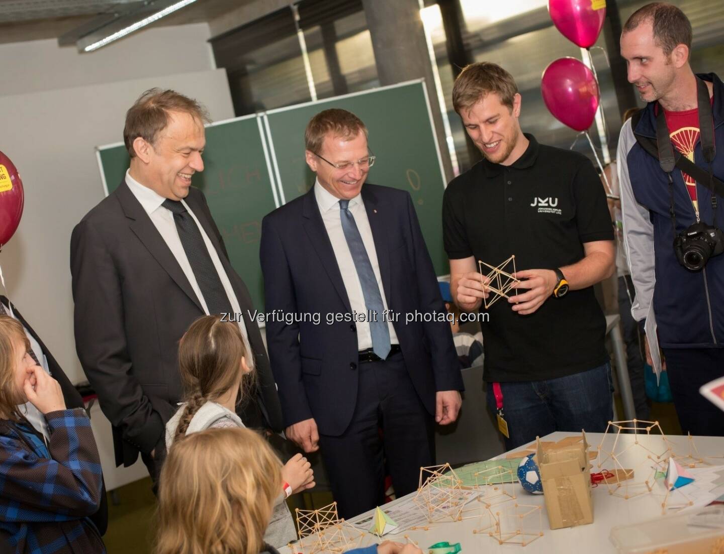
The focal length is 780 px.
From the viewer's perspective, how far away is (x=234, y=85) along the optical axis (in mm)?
8641

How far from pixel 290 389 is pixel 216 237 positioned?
0.69 m

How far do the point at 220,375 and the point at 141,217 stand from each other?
83 cm

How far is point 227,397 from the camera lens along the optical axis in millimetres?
2336

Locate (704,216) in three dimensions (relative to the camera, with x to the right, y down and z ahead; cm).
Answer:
(107, -19, 244)

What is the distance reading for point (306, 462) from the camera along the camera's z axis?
87.9 inches

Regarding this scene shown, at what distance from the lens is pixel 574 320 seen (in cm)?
280

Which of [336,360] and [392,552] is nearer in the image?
[392,552]

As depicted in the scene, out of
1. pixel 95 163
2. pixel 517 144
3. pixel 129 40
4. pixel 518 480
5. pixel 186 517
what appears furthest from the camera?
pixel 129 40

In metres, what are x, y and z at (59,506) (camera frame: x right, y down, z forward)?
(-0.84, 0.64, 2.16)

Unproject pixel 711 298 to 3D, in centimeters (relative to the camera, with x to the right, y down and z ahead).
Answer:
(111, 7, 246)

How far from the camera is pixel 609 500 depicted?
187 centimetres

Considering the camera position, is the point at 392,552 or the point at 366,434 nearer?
the point at 392,552

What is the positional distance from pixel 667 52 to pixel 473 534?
5.21 feet

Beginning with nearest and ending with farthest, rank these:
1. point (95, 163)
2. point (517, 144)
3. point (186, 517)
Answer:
point (186, 517)
point (517, 144)
point (95, 163)

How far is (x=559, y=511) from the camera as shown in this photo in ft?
5.80

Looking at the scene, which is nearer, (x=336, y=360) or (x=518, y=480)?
(x=518, y=480)

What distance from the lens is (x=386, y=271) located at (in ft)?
9.84

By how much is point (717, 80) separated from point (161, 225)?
1.99m

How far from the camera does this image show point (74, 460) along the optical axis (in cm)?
219

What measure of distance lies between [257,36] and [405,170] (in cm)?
344

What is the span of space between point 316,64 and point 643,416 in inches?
192

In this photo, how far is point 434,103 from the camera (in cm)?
665
